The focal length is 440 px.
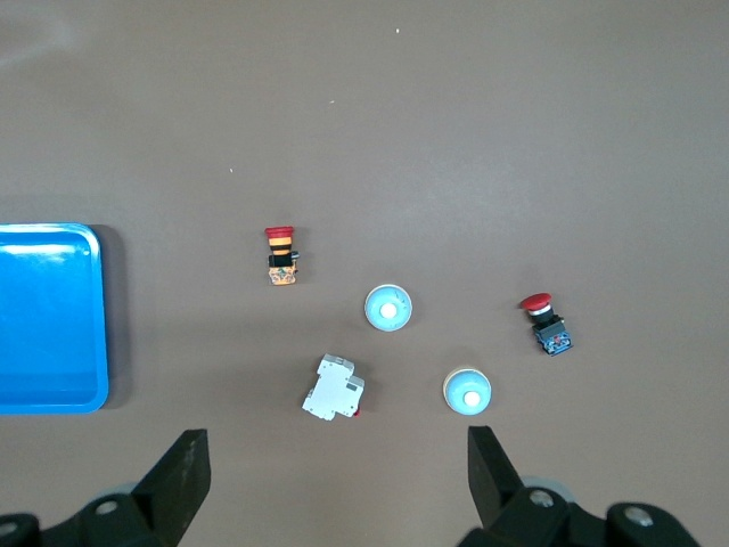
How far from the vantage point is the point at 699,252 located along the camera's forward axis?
588 mm

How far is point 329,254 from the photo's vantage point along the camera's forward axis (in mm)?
609

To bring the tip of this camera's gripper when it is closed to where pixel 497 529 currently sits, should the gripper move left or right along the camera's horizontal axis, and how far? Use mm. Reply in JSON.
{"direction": "right", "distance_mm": 38}

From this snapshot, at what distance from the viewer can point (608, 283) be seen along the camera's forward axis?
0.597 meters

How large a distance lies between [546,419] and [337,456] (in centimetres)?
29.8

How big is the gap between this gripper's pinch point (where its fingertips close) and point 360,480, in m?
0.522

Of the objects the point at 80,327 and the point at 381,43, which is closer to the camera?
the point at 381,43

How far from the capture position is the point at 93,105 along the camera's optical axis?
0.606 m

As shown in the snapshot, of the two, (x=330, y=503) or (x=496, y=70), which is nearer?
(x=496, y=70)

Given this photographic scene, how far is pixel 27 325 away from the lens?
24.75 inches

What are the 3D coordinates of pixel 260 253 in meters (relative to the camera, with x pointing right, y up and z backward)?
(-0.148, 0.030, -0.612)

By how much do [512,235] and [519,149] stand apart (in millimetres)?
115

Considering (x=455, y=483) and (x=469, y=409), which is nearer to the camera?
(x=469, y=409)

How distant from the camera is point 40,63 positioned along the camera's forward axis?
605mm

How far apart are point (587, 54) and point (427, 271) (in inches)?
14.00

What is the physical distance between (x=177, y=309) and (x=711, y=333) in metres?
0.740

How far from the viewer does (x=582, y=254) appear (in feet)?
1.953

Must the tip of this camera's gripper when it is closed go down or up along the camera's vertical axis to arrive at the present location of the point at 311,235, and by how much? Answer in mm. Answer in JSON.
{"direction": "up", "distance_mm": 115}

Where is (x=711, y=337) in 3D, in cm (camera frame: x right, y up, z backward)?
(47.0, -8.5, -59.6)

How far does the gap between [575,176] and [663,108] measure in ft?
0.467

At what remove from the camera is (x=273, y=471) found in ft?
2.078

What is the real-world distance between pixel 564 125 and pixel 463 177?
150 mm

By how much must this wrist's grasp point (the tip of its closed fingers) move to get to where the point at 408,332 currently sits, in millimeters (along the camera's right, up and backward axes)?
(68, -19, -449)

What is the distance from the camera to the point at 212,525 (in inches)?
25.32

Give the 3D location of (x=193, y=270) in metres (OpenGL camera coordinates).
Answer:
(-0.244, 0.006, -0.617)
